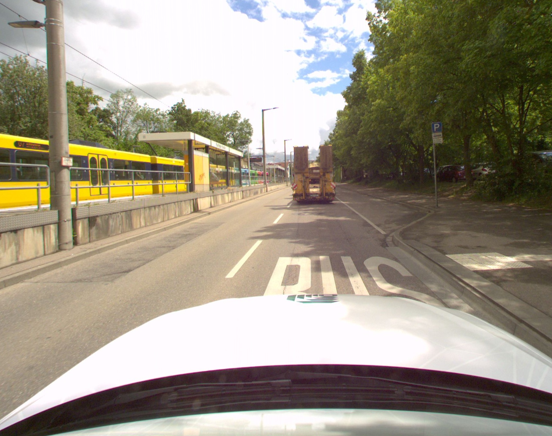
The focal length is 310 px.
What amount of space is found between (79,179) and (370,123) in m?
15.1

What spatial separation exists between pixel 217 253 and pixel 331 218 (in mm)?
6038

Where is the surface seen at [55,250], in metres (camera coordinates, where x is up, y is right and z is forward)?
(-0.59, -4.41, 6.91)

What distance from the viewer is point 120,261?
6654 mm

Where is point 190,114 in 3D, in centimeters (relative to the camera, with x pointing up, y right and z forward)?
(1496, -1235, 4502)

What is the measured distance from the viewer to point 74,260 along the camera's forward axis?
21.4ft

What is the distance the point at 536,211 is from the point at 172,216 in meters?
12.5

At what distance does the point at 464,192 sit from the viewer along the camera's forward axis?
54.9 ft

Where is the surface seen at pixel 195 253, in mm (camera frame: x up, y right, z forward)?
(-719, -1688, 7001)

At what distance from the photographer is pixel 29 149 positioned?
12872 millimetres

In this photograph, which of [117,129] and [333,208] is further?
[117,129]

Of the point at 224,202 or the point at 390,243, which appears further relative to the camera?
the point at 224,202

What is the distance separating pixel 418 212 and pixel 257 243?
8.16 meters

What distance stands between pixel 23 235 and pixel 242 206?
40.2 ft

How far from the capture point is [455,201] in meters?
14.6

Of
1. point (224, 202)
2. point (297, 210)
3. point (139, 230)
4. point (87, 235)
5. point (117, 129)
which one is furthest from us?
point (117, 129)

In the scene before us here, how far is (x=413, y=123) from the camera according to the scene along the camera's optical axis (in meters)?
15.2

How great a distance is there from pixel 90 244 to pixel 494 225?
9.94m

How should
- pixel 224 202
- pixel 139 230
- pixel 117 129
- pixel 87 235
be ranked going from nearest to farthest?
pixel 87 235
pixel 139 230
pixel 224 202
pixel 117 129

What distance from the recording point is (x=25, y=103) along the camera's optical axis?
70.1 feet

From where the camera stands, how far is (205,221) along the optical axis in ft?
39.9

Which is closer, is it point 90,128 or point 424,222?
point 424,222

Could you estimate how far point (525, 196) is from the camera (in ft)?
38.1
